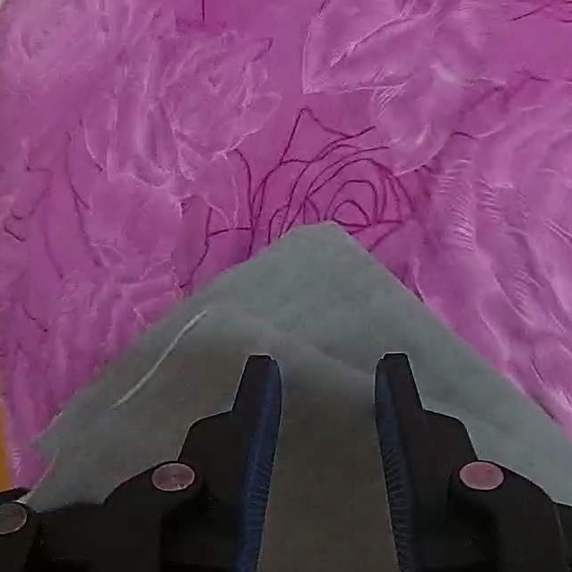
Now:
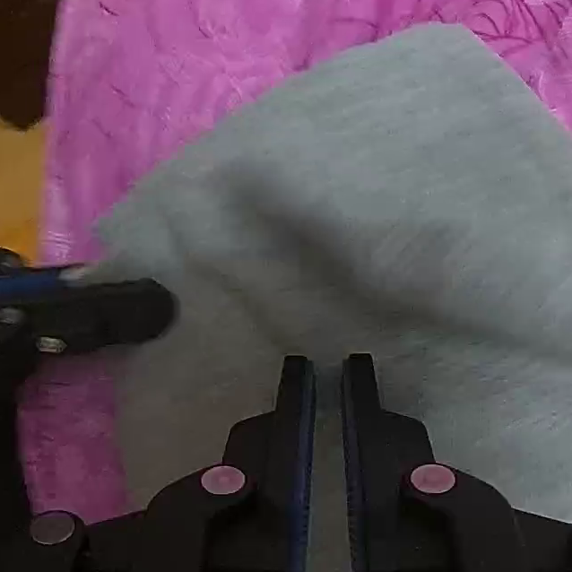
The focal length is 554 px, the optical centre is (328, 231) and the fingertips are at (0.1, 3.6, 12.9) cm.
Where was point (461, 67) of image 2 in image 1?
[331, 274]
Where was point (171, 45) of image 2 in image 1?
[70, 274]
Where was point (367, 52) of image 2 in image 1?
[240, 272]
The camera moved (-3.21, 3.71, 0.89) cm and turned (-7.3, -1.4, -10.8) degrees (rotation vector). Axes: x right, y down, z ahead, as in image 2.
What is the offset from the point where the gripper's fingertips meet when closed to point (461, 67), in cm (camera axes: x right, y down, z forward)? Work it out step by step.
Same point in image 1: (331, 274)
Lens distortion: small
Corrected for the turn = (331, 274) rotated by (7.3, 1.4, 10.8) degrees = (343, 205)
Parallax in y = 205 - 67 = 138 px
Pixels from centre = 205 - 231 = -26 px
Depth = (focal length · move down - pixels from centre · move ahead) / parallax = (554 · 3.71 - (-26) · 0.89) / 138 = (2055.34 - (-23.14)) / 138 = 2078.48 / 138 = 15.1 cm
Right of the camera ≈ 3.8 cm
Down from the camera ≈ -4.7 cm
From the fingertips = (right, down, depth) - fingertips = (3.8, -4.7, 15.1) - (0.1, 3.6, 12.9) = (3.7, -8.3, 2.2) cm
Between the fingers? no
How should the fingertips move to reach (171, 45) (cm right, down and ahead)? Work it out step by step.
Same point in image 1: (70, 274)
Lens distortion: too large to triangulate
Estimated depth ≈ 17.2 cm
Right of the camera ≈ -5.2 cm
Down from the camera ≈ -6.2 cm
From the fingertips = (right, down, depth) - fingertips = (-5.2, -6.2, 17.2) - (0.1, 3.6, 12.9) = (-5.3, -9.8, 4.3) cm
Between the fingers? no
